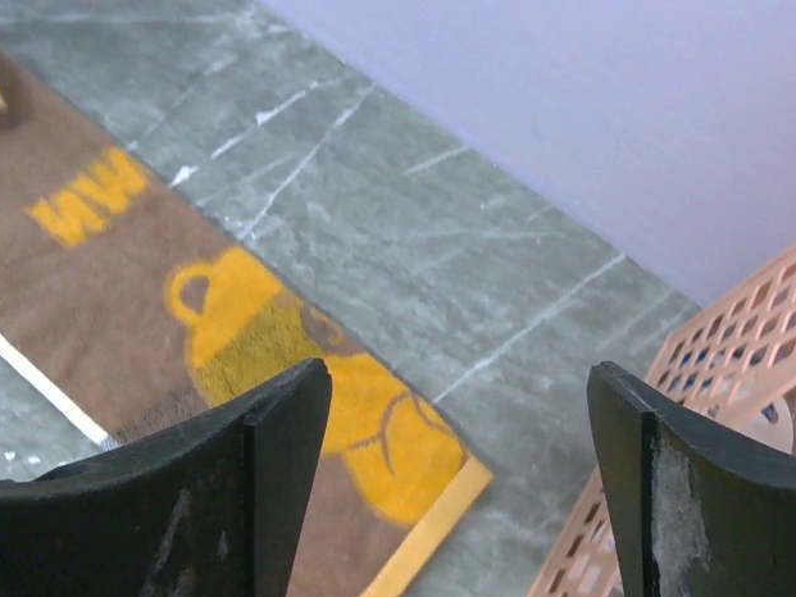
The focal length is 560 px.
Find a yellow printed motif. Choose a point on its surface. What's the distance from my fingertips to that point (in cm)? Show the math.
Where the fingertips would meet: at (457, 374), depth ≈ 14.9 cm
Yellow printed motif: at (399, 449), depth ≈ 31.5 cm
Forward = object depth - fingertip depth = 31.5 - 14.9 = 16.6 cm
Right of the fingertips ≈ -3.9 cm
Down from the fingertips ≈ 6.3 cm
Total distance = sqrt(forward^2 + right^2 + down^2) = sqrt(16.6^2 + (-3.9)^2 + 6.3^2) = 18.2 cm
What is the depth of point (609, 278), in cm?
41.8
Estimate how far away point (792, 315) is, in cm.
25.0
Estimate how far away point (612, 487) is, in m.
0.123
